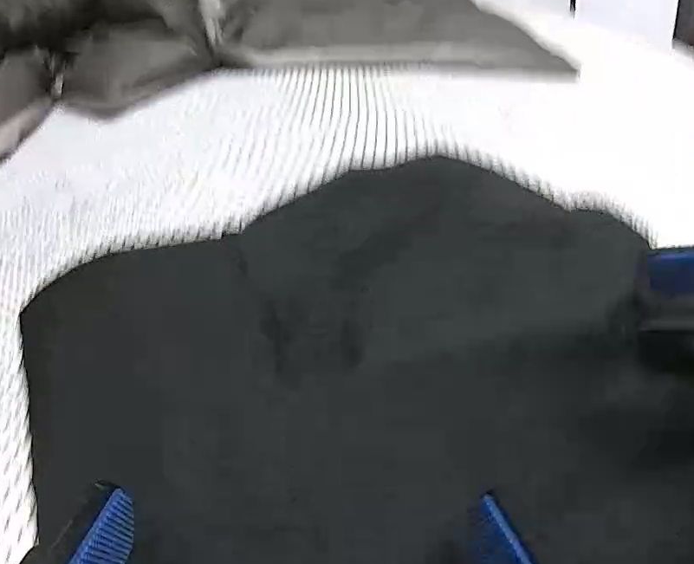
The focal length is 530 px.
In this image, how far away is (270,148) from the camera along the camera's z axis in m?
0.438

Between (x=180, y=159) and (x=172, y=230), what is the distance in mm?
118

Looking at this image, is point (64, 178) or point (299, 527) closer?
point (299, 527)

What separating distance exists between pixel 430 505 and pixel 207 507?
0.069m

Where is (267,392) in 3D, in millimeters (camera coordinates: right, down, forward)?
(-28, 38, 183)

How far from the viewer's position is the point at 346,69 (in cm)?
61.2

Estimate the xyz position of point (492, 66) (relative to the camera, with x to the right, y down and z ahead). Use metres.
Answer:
(0.177, -0.264, 0.594)

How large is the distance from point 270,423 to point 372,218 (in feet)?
0.451

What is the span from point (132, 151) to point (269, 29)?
305 mm

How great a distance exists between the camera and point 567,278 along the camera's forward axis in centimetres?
22.9

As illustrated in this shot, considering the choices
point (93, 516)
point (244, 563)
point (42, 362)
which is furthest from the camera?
point (42, 362)

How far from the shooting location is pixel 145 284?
22.8 centimetres

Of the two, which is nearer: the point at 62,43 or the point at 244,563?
the point at 244,563

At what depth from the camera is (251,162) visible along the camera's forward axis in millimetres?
420

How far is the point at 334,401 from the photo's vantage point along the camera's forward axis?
7.09 inches

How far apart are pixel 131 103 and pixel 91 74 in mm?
109

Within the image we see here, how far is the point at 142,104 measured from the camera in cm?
57.8

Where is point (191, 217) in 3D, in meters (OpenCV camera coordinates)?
(-0.107, -0.047, 0.359)

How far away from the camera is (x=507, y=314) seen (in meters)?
0.210

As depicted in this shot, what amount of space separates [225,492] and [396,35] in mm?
623

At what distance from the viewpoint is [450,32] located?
0.640m

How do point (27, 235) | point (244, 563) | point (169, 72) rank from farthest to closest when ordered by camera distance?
point (169, 72)
point (27, 235)
point (244, 563)

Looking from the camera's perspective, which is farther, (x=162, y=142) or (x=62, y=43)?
(x=62, y=43)
